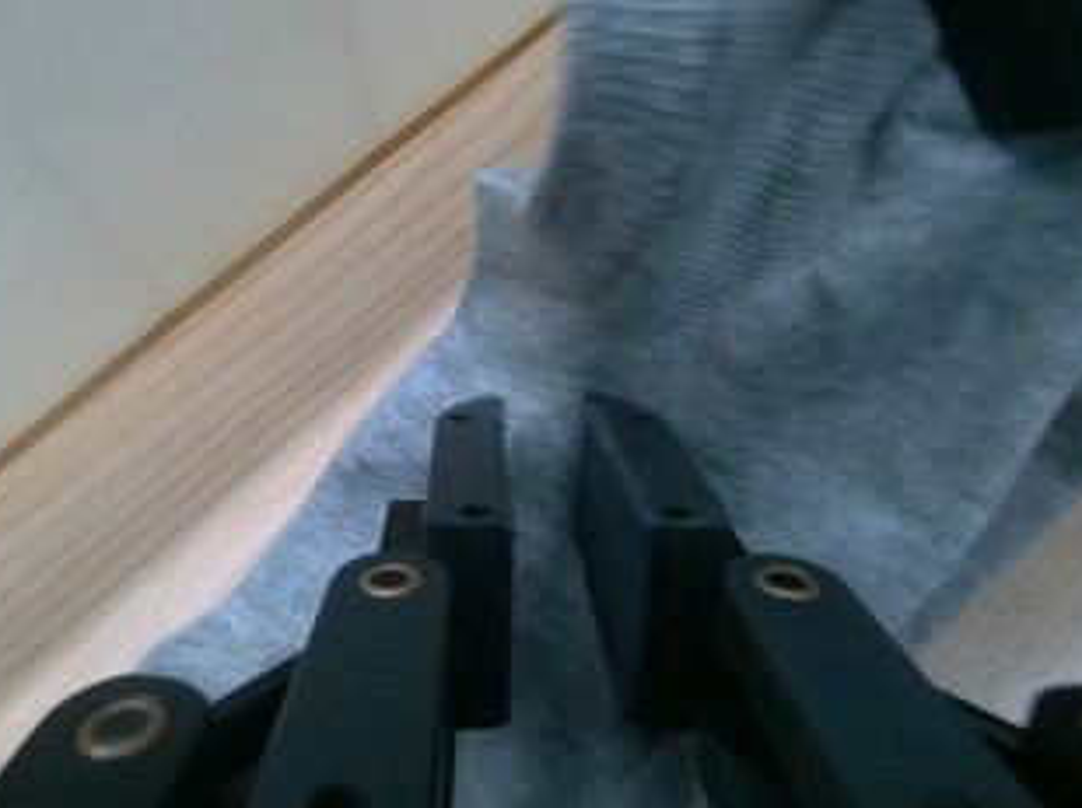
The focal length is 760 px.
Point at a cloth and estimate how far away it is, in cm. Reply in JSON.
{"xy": [887, 292], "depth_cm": 10.2}
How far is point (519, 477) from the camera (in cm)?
10.5
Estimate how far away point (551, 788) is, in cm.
8.2
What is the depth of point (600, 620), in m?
0.088
